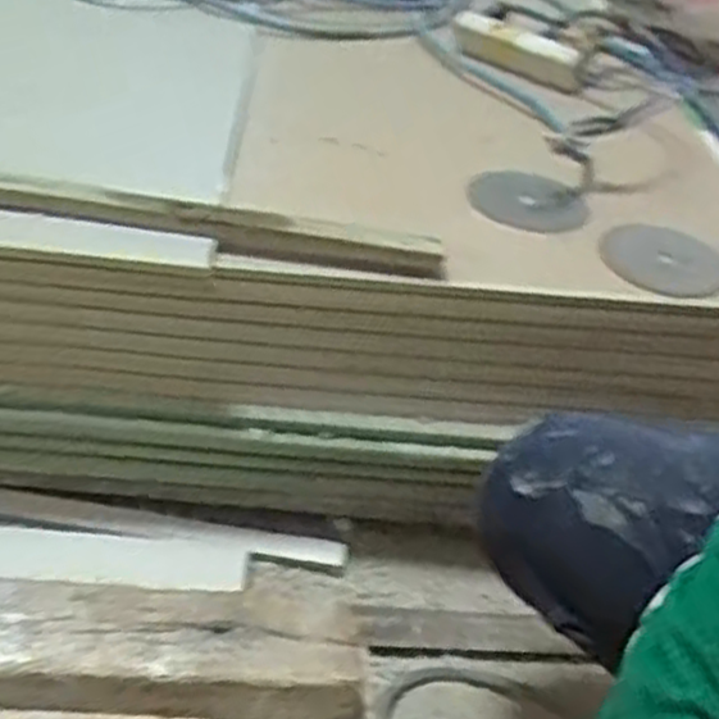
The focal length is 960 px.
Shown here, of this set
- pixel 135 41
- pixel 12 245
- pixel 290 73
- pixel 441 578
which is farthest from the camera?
pixel 135 41

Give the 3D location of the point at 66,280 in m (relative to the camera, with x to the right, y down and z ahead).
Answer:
(-0.199, -0.054, 0.642)

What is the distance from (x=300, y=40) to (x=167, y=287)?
451mm

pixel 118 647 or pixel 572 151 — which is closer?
pixel 118 647

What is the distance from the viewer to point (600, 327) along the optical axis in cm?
71.5

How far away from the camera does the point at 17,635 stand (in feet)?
1.96

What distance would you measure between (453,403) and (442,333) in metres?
0.06

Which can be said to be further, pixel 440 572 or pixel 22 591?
pixel 440 572

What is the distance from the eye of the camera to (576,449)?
0.53 metres

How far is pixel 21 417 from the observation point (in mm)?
705

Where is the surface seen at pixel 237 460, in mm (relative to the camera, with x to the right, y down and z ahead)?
(-94, 78, 734)

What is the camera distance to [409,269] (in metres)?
0.67

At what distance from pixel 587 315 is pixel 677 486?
0.740ft

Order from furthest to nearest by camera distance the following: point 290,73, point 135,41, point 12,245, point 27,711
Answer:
point 135,41 > point 290,73 > point 12,245 > point 27,711

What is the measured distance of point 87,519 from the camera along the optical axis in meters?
0.76

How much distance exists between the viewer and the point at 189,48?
117.3 centimetres

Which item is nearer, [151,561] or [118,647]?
[118,647]

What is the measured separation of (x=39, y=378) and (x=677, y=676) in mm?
478

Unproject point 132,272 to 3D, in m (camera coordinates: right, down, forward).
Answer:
(-0.154, -0.059, 0.644)

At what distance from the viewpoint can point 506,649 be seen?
0.74 m

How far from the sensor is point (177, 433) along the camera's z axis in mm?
714

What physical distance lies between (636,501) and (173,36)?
2.811 feet

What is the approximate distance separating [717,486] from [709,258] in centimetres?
29.1
